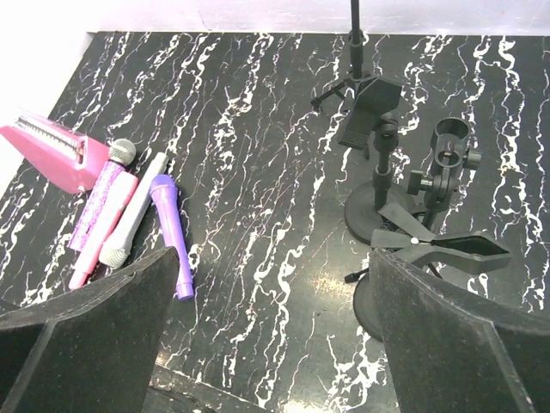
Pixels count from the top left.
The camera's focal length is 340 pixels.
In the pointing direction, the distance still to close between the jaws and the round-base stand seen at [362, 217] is 25.1 centimeters.
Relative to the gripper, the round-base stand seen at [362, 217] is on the right.
